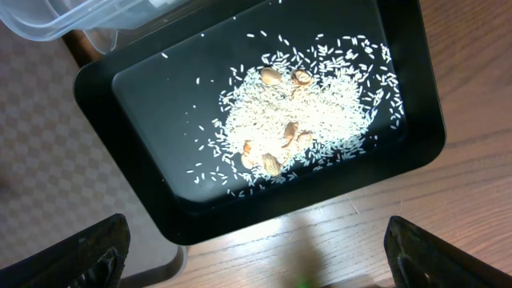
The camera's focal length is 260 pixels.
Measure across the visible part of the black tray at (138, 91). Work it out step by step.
Real size: about 26.8 cm
Edge pixels: (110, 151), (426, 44)
Size in the image = sqrt((426 - 110)^2 + (151 - 44)^2) = 334 px
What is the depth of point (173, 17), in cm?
22.2
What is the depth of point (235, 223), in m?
0.256
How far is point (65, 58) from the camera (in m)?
0.237
